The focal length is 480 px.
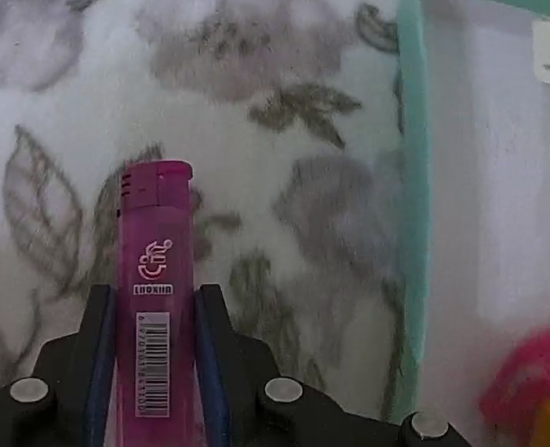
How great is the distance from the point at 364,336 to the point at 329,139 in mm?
62

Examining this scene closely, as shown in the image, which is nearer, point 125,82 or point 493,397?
point 493,397

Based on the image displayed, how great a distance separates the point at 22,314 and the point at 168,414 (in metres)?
0.060

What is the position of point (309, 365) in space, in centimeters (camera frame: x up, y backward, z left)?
(-4.0, -13.4, -1.1)

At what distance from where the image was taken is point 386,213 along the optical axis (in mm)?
148

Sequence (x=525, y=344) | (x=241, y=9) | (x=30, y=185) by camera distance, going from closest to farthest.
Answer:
(x=525, y=344) < (x=30, y=185) < (x=241, y=9)

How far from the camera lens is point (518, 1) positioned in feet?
0.501

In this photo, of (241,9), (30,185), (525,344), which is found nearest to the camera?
(525,344)

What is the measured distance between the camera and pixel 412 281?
124mm

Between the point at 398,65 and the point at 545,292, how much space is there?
3.67 inches

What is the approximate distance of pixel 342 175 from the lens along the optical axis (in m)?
0.150

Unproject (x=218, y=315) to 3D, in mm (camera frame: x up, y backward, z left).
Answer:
(-20, -104, 12)

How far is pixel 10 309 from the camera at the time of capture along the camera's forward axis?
0.130 meters

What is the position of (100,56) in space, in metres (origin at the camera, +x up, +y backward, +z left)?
(0.059, -0.155, 0.060)

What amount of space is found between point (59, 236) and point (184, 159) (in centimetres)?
4.6

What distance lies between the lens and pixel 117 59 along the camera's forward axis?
155 mm

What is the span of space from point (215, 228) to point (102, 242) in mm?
34

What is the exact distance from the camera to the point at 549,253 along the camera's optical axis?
0.145 meters

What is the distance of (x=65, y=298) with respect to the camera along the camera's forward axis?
0.133 meters

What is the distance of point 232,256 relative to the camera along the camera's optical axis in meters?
0.141

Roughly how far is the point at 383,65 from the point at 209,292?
101 mm

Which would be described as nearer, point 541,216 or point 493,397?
point 493,397
